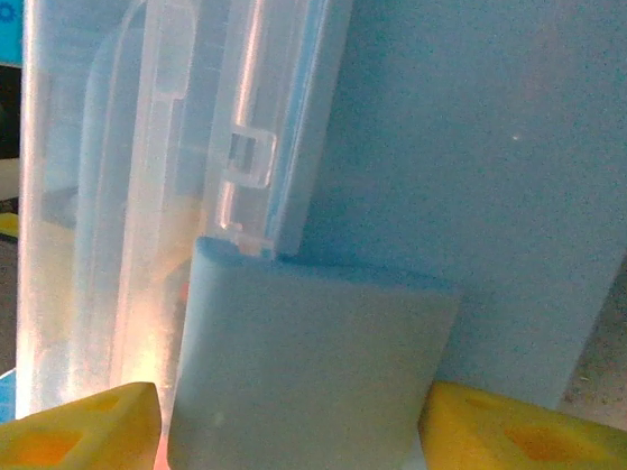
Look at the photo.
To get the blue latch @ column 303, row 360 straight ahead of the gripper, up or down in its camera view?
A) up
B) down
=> A
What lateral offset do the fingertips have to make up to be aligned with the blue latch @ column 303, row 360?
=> 0.1 in right
